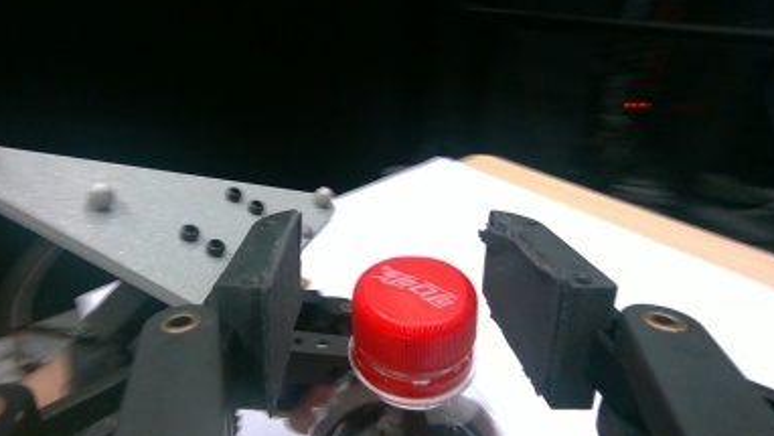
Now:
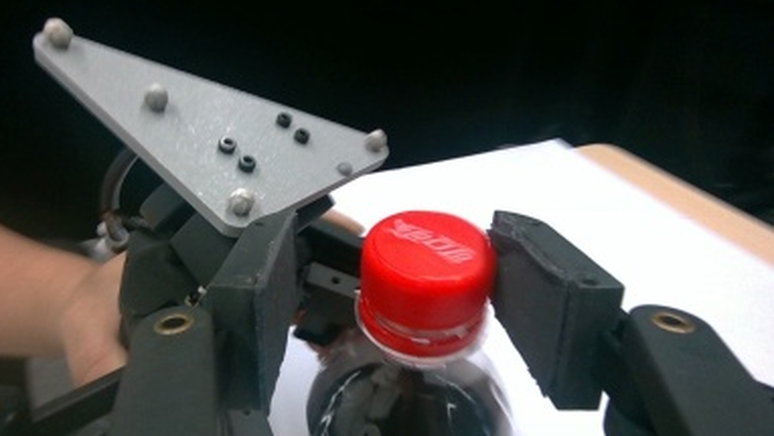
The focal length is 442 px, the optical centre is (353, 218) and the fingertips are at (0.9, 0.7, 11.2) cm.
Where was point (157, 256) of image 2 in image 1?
[105, 364]
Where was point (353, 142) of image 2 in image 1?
[303, 203]
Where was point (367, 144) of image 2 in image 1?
[315, 203]
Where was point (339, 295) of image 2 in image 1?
[305, 354]
